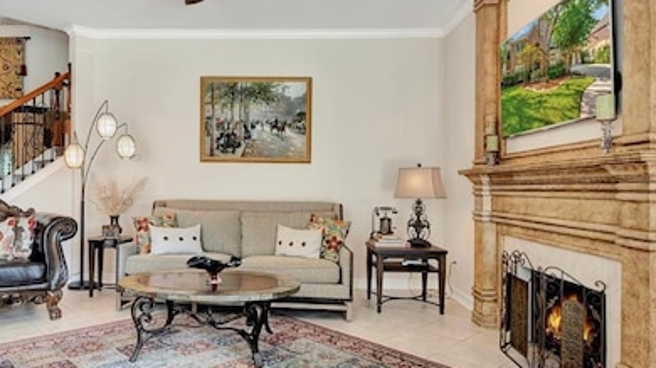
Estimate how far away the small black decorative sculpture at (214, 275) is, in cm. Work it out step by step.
Edge pixels: (186, 263), (240, 263)
True span: about 37.3 cm
Span in the image = 240 - 186 = 54 px
Focal length: about 450 px
Distance = focal length * true span / span in the image = 450 * 37.3 / 54 = 310.8 cm
